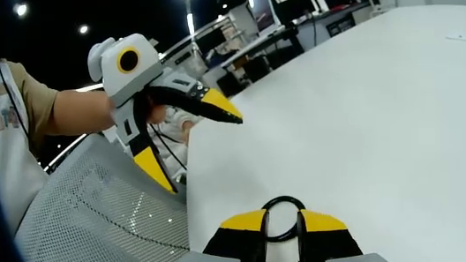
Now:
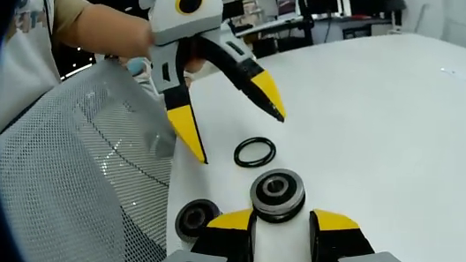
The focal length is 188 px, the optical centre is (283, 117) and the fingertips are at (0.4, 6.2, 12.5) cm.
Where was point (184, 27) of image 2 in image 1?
[132, 84]
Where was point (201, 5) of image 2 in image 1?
[139, 59]
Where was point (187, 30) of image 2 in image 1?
[136, 85]
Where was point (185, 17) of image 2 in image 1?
[130, 74]
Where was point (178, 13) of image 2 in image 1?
[123, 73]
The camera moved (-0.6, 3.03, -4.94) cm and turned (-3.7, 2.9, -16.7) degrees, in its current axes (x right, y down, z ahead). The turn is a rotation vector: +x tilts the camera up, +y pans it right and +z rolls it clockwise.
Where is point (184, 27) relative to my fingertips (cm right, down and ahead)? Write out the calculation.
Match in image 1: (132, 84)
Lens distortion: too large to triangulate
Estimated depth ~ 14.7 cm
Right of the camera ~ -9.5 cm
Down from the camera ~ -8.6 cm
Offset = (right, down, depth) - fingertips = (-9.5, -8.6, 14.7) - (0.4, 6.2, 12.5) = (-9.9, -14.8, 2.2) cm
Would closing now pinch that exact spot? no
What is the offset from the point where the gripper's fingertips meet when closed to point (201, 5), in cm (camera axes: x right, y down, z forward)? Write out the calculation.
Match in image 1: (139, 59)
Lens distortion: too large to triangulate
Estimated depth ~ 14.3 cm
Right of the camera ~ -7.8 cm
Down from the camera ~ -10.6 cm
Offset = (right, down, depth) - fingertips = (-7.8, -10.6, 14.3) - (0.4, 6.2, 12.5) = (-8.2, -16.8, 1.8) cm
Would closing now pinch that exact spot? no
